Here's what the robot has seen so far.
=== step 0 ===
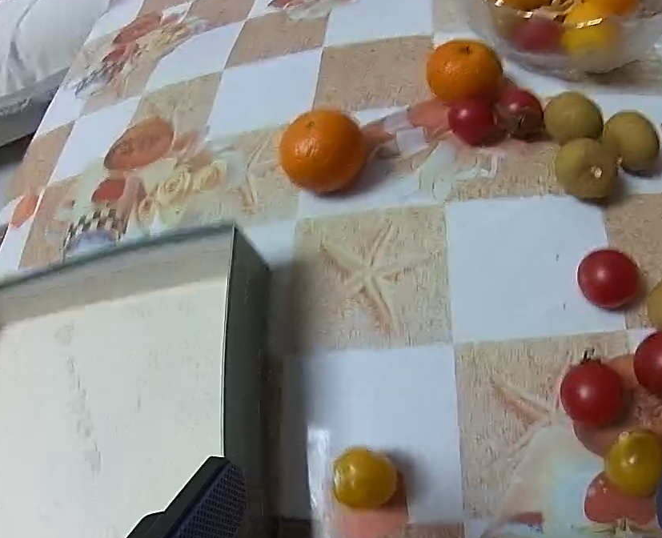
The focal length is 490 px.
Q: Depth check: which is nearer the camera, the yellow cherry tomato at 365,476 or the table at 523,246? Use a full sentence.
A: Of the yellow cherry tomato at 365,476 and the table at 523,246, the camera is closer to the yellow cherry tomato.
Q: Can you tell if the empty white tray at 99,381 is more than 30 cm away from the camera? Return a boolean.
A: False
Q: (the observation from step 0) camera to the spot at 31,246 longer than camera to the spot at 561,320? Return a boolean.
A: True
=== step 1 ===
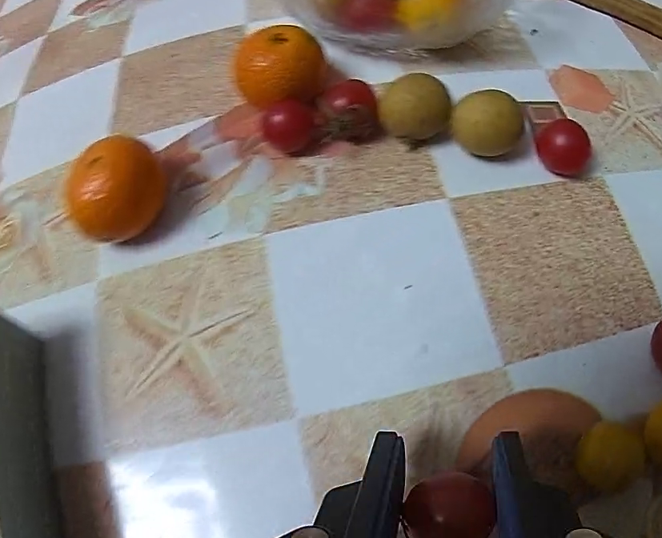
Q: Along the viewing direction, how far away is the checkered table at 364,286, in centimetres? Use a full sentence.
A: The distance between the lens and the checkered table at 364,286 is 16.1 cm.
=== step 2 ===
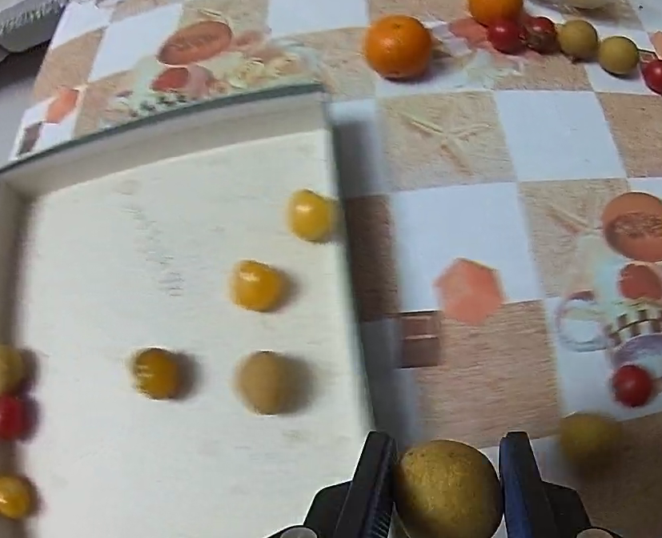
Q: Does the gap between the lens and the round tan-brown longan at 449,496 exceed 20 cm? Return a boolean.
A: False
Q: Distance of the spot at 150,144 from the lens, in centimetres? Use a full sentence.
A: The z-distance from the camera to the spot at 150,144 is 25.7 cm.
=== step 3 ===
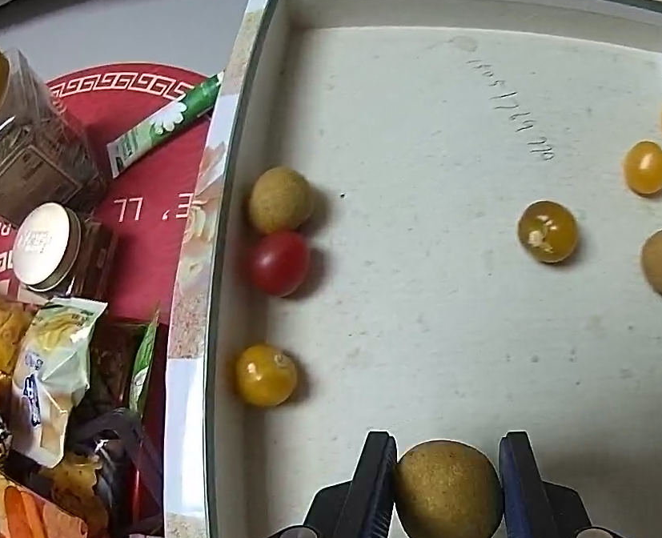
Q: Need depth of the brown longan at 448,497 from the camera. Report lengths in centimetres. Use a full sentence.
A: The brown longan at 448,497 has a depth from the camera of 9.6 cm.
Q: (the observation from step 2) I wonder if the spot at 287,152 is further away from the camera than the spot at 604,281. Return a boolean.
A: True
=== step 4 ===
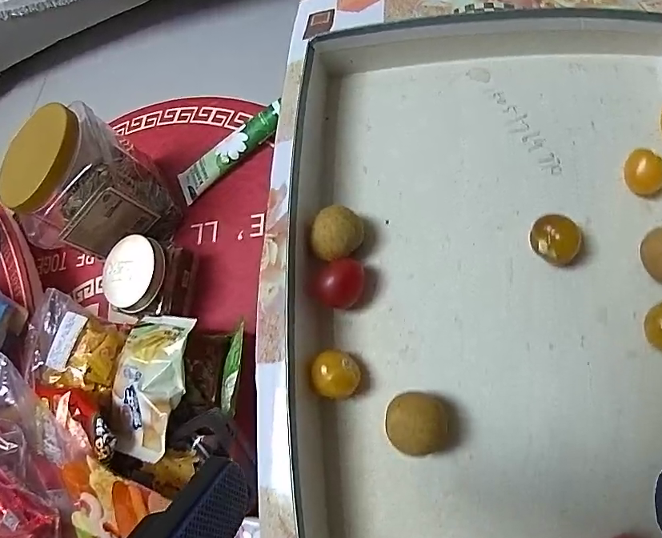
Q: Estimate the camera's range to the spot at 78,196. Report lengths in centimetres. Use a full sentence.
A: Measured from the camera, the spot at 78,196 is 42.1 cm away.
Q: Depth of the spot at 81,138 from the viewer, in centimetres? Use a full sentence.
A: The distance from the camera to the spot at 81,138 is 41.1 cm.
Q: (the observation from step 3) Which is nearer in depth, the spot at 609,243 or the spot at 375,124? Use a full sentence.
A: Comparing the spot at 609,243 with the spot at 375,124, the nearer to the camera is the spot at 609,243.
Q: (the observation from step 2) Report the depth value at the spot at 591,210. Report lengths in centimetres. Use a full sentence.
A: The spot at 591,210 appears at a camera distance of 23.0 cm.
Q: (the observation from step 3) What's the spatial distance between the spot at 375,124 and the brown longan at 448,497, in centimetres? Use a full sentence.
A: The real-world distance between the spot at 375,124 and the brown longan at 448,497 is approximately 16.2 cm.
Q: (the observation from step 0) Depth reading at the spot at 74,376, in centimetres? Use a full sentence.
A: The spot at 74,376 sits 21.8 cm from the camera.
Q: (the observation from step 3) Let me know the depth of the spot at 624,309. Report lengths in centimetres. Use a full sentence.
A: From where the picture was taken, the spot at 624,309 is about 16.9 cm away.
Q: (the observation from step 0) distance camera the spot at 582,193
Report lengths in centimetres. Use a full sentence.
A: The z-distance from the camera to the spot at 582,193 is 18.0 cm.
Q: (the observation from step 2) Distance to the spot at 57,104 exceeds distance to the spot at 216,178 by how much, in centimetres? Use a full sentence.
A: Behind the spot at 216,178, at a greater camera distance, sits the spot at 57,104, by 5.0 cm.
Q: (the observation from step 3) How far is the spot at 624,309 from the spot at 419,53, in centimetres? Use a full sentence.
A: As the crow flies, the spot at 624,309 to the spot at 419,53 is 15.2 cm.
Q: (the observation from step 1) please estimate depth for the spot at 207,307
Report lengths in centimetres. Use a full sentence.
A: The distance between the lens and the spot at 207,307 is 16.2 cm.
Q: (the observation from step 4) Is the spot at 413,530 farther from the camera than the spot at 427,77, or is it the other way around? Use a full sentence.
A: Between the spot at 427,77 and the spot at 413,530, the one that lies farther from the camera is the spot at 427,77.
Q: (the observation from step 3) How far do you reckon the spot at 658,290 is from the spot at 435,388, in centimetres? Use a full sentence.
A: In the real scene, the spot at 658,290 and the spot at 435,388 are separated by 9.7 cm, point to point.
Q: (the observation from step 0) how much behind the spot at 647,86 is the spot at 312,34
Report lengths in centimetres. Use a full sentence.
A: Depth-wise, the spot at 312,34 exceeds the spot at 647,86 by 8.6 cm.
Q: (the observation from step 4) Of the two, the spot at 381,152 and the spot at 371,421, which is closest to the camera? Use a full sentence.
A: The nearer to the camera, of the spot at 381,152 and the spot at 371,421, is the spot at 371,421.
